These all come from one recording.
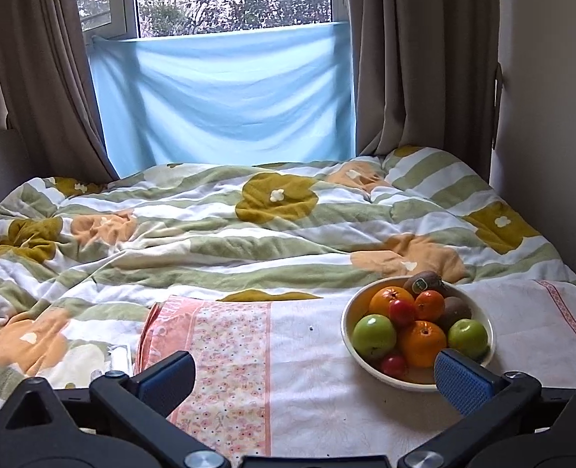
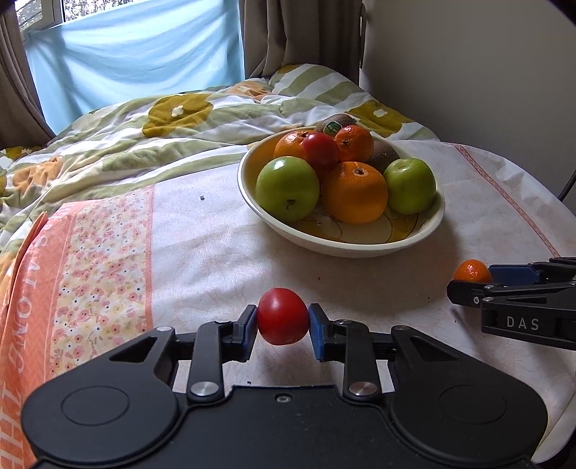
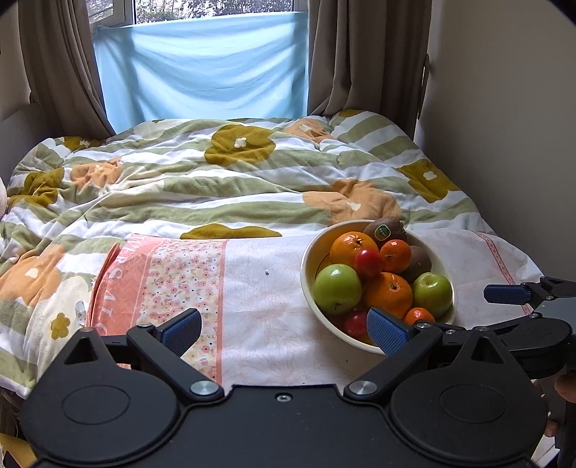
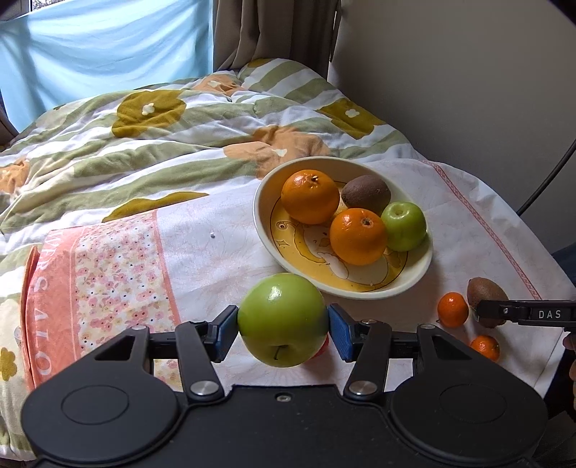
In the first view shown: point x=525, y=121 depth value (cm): 117
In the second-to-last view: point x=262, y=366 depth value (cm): 26
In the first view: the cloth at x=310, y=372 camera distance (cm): 42
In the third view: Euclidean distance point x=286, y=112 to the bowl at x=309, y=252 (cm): 129
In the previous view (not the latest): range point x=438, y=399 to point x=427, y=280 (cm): 26
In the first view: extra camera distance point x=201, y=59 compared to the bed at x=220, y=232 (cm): 42
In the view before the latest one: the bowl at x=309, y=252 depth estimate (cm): 32
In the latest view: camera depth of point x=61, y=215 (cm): 50
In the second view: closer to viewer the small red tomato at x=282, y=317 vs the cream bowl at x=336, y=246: small red tomato
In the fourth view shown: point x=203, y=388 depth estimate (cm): 6
